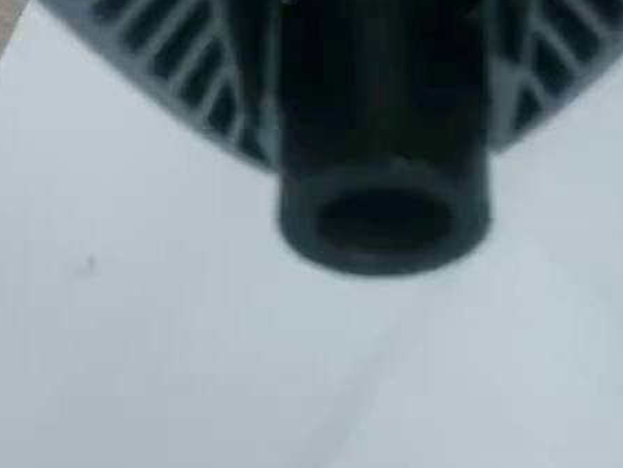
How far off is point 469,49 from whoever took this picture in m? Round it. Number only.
0.08

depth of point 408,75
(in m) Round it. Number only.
0.08

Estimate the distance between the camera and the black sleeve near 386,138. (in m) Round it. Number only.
0.08

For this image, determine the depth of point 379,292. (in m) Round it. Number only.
0.22

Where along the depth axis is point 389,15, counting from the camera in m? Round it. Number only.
0.08

